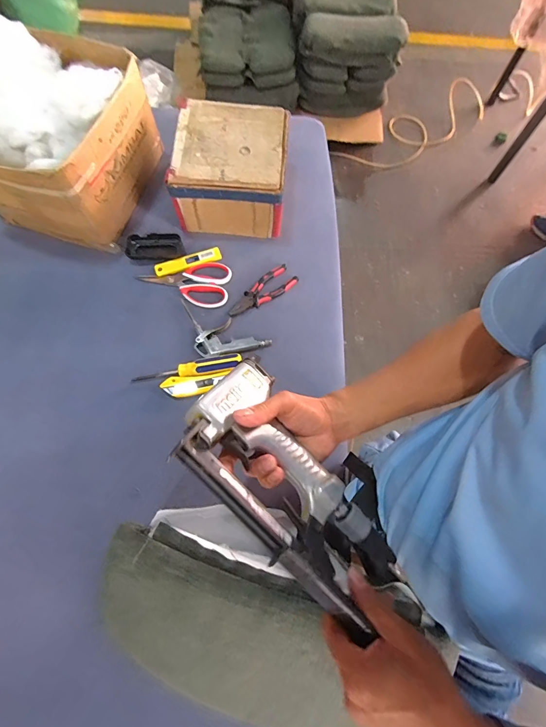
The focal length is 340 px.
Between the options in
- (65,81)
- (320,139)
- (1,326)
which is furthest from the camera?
(320,139)

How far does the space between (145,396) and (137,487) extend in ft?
0.506

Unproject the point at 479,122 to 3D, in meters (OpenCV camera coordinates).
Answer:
(1.173, -1.373, 1.921)

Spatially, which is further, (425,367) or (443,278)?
(443,278)

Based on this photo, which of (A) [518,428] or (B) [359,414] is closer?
(A) [518,428]

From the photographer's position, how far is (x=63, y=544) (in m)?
0.559

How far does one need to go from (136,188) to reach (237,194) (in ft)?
0.854

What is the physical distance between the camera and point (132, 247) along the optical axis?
2.258 feet

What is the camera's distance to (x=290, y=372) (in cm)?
63.5

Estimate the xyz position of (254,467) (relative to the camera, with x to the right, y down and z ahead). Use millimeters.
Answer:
(-18, 100, 330)

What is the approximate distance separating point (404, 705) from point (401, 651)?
0.030m

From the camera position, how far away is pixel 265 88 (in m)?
1.660

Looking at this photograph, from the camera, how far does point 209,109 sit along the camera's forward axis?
0.665 metres

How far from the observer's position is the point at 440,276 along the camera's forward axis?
1600 mm

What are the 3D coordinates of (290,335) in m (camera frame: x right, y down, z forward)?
(0.035, -0.055, 0.659)

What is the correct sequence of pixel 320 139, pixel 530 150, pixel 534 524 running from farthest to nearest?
1. pixel 530 150
2. pixel 320 139
3. pixel 534 524

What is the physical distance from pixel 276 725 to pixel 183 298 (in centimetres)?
65.8

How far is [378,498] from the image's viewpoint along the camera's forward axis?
0.440 meters

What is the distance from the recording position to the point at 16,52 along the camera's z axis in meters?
0.557

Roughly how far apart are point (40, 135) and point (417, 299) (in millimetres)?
1419

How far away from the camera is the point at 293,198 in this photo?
0.747 m

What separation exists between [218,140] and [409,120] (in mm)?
1847

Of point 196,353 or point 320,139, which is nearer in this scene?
point 196,353
